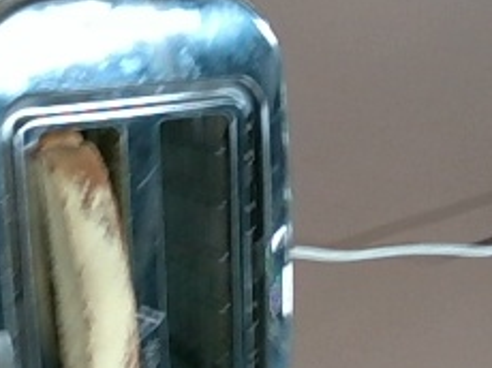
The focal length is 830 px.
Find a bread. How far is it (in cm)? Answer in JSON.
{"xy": [86, 296], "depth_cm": 31.3}
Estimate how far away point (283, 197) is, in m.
0.376
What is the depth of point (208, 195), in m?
0.369
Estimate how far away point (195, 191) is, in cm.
37.2
